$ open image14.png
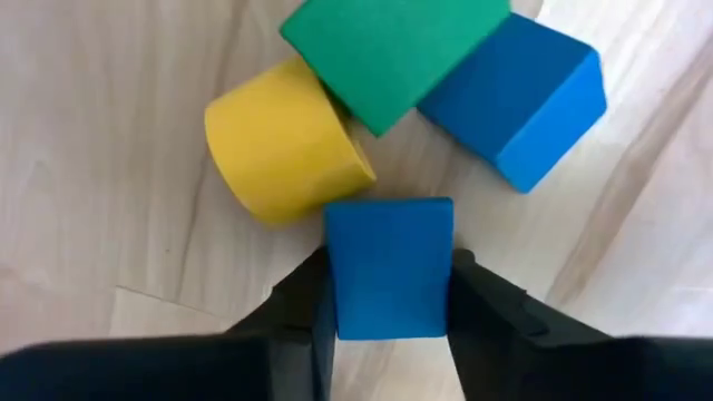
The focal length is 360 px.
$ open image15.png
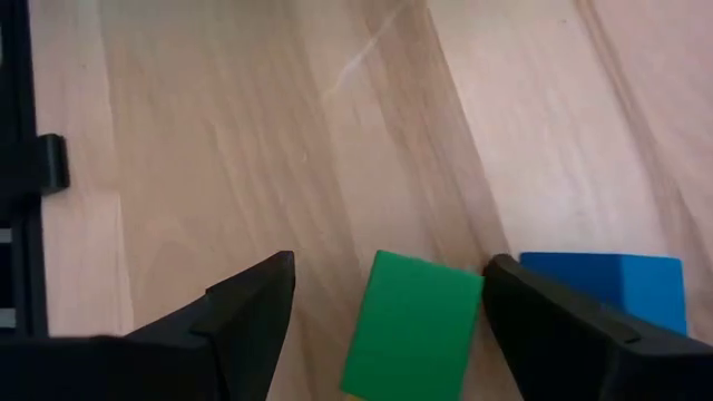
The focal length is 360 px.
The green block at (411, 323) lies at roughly 4 inches from the camera.
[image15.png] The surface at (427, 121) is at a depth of 5 inches.
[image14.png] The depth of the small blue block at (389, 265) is 4 inches.
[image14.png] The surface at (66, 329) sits 5 inches from the camera.
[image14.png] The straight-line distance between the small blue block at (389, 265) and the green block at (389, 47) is 2 inches.
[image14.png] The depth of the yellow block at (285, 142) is 3 inches.
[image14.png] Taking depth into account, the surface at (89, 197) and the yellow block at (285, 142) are 3 inches apart.
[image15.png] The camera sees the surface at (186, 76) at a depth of 6 inches.
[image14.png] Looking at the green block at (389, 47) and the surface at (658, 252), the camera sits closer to the green block at (389, 47).
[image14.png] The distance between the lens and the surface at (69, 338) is 5 inches.
